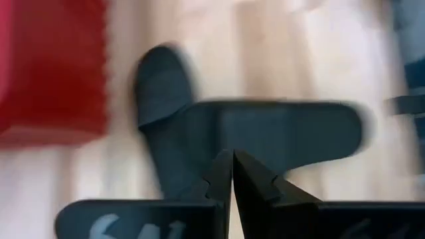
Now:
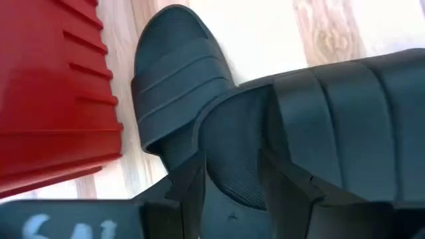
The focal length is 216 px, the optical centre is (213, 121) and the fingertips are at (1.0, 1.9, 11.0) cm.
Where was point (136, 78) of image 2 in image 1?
[138, 83]
